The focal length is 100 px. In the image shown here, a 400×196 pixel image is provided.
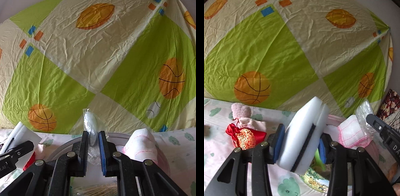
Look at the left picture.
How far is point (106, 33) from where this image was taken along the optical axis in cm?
30.3

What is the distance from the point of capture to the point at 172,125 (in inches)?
14.09

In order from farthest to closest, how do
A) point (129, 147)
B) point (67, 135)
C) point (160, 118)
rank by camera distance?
1. point (67, 135)
2. point (160, 118)
3. point (129, 147)

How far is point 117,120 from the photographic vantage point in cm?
39.2

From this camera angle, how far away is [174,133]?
335 millimetres

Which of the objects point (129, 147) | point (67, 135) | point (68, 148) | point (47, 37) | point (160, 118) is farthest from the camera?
point (67, 135)

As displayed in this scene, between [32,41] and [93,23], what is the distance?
250mm

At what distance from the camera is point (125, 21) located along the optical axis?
0.943 ft

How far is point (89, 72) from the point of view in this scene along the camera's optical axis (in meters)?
0.337

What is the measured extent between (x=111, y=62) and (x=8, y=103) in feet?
1.715

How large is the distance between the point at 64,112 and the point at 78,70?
0.552 feet

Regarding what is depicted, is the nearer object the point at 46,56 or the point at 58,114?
the point at 46,56

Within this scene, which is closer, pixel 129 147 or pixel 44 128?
pixel 129 147

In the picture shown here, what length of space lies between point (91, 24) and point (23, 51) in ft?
0.977

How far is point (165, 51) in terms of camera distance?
12.09 inches

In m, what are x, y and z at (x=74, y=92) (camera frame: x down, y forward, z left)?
(-0.020, 0.355, 0.082)

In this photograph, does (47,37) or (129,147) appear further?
(47,37)

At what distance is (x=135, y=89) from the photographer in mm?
359

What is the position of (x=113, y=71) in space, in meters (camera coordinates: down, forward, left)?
(-0.086, 0.333, -0.052)

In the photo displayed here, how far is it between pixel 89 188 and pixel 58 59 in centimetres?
38.1

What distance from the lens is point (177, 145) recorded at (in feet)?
0.852

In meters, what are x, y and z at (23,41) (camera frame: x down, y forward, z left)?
(-0.258, 0.317, 0.317)

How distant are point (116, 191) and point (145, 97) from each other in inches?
12.55
